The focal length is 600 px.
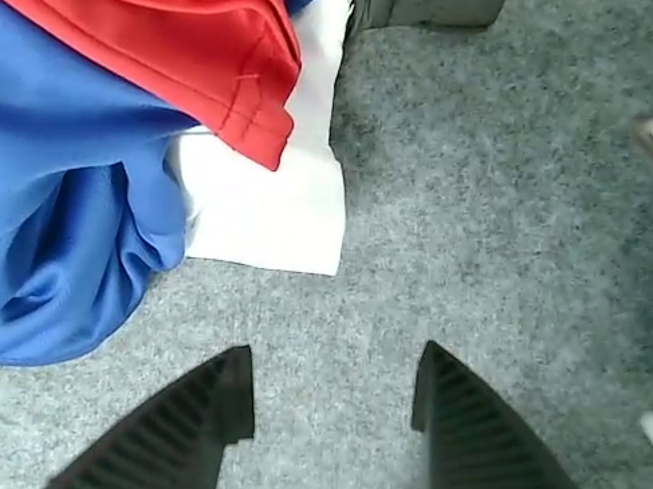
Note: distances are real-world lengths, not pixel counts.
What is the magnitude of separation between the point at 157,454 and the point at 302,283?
0.139 metres

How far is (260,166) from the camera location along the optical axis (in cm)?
17.0

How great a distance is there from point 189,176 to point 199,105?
0.029m

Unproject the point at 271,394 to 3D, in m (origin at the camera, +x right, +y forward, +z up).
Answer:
(-0.022, 0.238, -0.060)

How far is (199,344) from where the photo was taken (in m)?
0.236

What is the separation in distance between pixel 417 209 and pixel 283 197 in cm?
6.8

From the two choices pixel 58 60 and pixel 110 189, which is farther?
pixel 110 189

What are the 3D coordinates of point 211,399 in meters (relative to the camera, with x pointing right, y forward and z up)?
(-0.021, 0.110, -0.029)

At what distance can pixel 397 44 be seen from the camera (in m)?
0.216

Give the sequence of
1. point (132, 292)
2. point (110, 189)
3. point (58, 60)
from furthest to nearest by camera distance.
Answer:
point (132, 292), point (110, 189), point (58, 60)

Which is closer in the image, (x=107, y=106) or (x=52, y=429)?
(x=107, y=106)

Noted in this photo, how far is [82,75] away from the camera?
0.460 feet

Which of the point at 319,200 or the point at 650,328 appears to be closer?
the point at 319,200

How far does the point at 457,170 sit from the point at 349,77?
0.052 metres

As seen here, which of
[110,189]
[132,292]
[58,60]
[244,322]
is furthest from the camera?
[244,322]

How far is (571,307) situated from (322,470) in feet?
0.379

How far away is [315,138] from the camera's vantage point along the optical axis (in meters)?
0.195

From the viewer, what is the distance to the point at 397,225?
0.748 ft

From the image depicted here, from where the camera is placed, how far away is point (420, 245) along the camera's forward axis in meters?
0.230

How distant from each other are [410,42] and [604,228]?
9.7cm

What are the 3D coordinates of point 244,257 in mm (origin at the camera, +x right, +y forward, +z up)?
(-28, 206, -5)

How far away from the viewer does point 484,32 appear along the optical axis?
0.216 meters

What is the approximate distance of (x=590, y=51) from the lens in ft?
0.714
